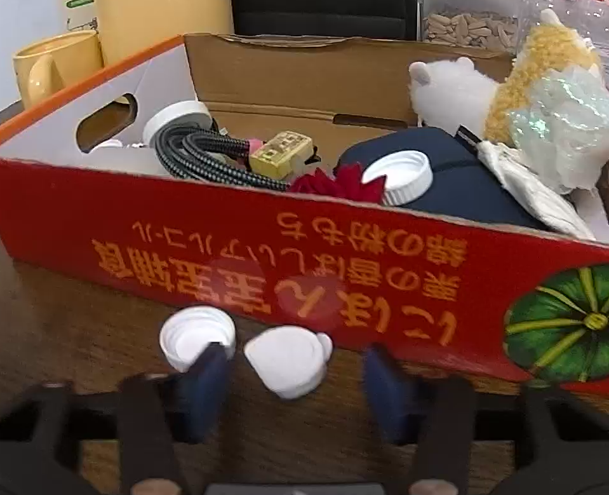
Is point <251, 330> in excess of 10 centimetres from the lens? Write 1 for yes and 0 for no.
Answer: 1
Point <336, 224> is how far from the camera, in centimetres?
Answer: 14.4 centimetres
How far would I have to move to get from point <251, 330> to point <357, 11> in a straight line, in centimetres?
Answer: 39.2 centimetres
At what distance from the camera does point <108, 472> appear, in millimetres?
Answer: 141 millimetres
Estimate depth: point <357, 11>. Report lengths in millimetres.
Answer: 451 millimetres
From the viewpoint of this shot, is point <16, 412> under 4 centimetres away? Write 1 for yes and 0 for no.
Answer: 0
